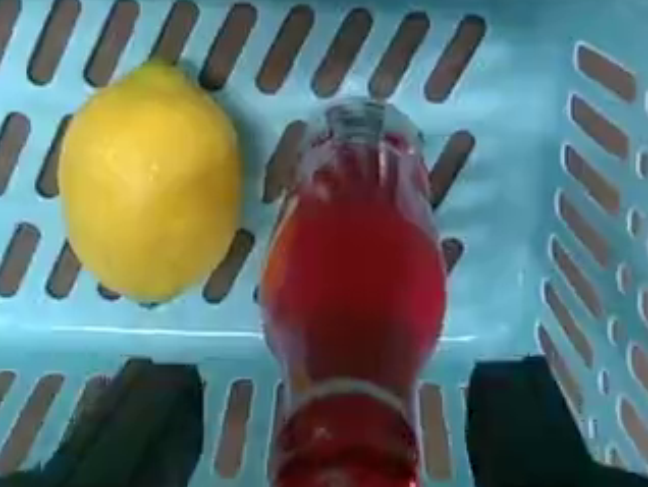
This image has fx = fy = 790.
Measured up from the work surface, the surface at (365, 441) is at 0.183 metres.
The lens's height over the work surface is 0.300 metres.
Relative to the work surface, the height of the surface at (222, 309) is 0.000 metres.
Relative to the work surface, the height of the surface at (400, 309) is 0.136 metres.
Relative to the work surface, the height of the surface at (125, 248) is 0.059 metres.
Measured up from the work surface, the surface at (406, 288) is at 0.129 metres.
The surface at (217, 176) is 0.045 metres above the work surface.
